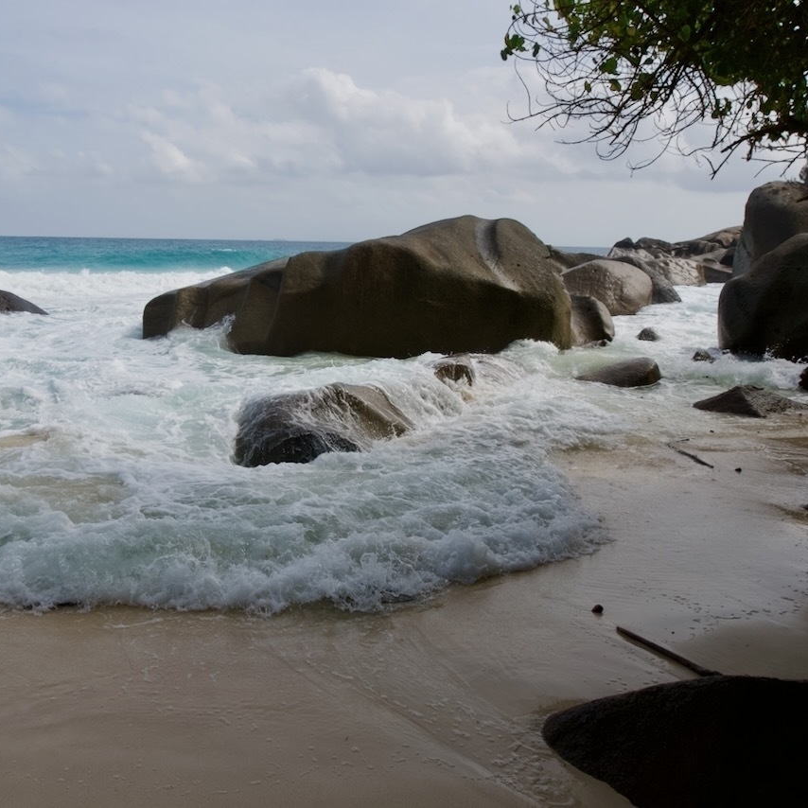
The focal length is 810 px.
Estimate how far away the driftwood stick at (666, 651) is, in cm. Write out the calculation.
Opposite edges: (615, 627), (718, 675)
Actual size ≈ 42.8 cm
Apparent size = sqrt((718 - 615)^2 + (675 - 627)^2) = 114 px
Distance = focal length * actual size / apparent size = 810 * 42.8 / 114 = 304.1 cm
